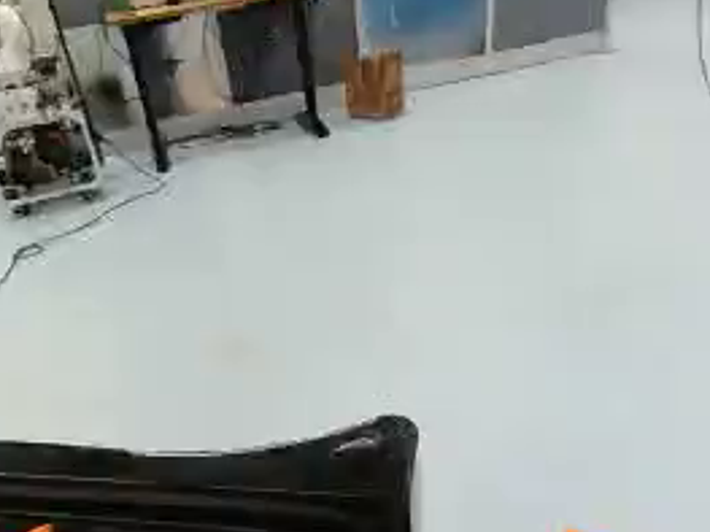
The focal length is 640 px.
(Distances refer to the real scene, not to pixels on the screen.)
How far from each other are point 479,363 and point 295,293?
0.69 m

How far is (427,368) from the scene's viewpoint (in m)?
1.63

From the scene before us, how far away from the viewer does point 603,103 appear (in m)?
3.67

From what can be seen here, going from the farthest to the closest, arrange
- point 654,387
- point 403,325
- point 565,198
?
point 565,198, point 403,325, point 654,387

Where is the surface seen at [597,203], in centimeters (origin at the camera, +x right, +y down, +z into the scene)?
(87.9, -20.4, 249.4)

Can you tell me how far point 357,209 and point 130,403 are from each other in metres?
1.37

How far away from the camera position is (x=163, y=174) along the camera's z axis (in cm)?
345.4

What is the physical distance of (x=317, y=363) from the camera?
1689 mm

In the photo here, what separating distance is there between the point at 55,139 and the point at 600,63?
131.03 inches

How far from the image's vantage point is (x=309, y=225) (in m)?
2.60

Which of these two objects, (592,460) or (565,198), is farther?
(565,198)

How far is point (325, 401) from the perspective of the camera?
1537 mm

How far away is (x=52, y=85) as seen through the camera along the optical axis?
10.289ft

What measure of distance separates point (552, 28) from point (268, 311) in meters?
3.43

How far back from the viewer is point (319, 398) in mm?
1550

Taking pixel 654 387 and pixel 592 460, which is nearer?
pixel 592 460

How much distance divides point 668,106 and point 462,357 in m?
2.43

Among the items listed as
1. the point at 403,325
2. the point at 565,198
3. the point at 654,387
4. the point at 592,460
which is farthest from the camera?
the point at 565,198

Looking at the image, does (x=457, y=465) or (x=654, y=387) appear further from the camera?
(x=654, y=387)

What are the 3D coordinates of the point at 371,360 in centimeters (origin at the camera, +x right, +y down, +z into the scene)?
(4.3, 25.2, 168.1)

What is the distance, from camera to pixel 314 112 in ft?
12.59

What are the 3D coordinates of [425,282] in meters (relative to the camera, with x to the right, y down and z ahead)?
(0.219, 0.062, 2.065)

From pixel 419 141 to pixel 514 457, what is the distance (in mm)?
2332
